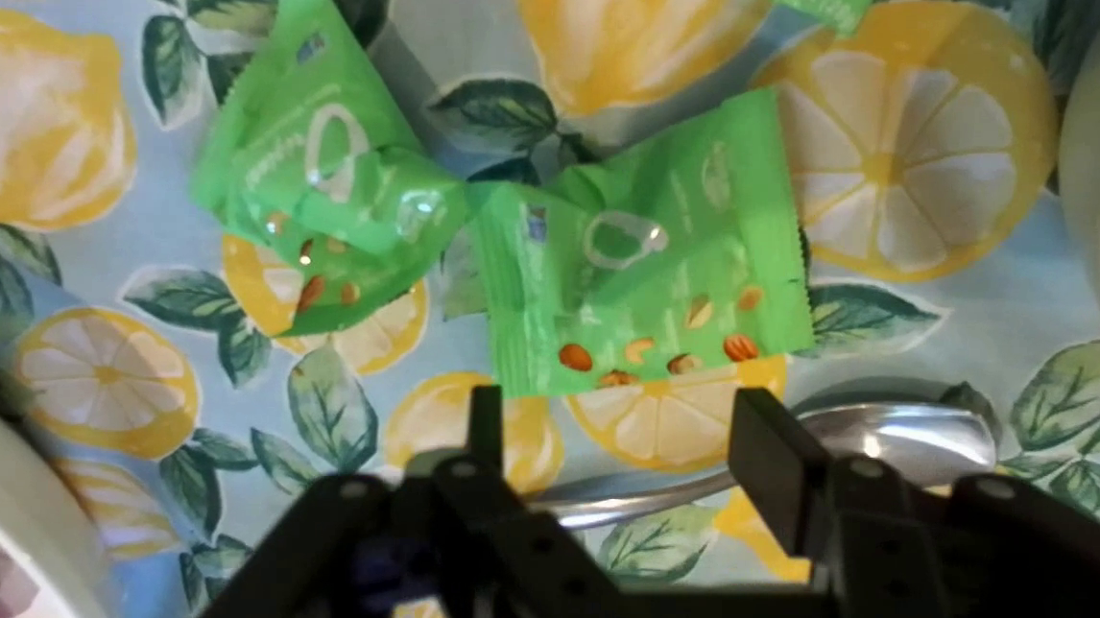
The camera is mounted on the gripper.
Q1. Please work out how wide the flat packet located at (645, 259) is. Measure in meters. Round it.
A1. ~0.09 meters.

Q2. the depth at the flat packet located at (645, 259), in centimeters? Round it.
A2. ~20 centimeters.

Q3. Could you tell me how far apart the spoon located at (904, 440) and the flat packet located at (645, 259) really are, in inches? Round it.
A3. ~4 inches.

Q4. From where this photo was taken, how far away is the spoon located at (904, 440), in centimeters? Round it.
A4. ~22 centimeters.

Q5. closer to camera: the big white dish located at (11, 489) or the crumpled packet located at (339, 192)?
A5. The crumpled packet.

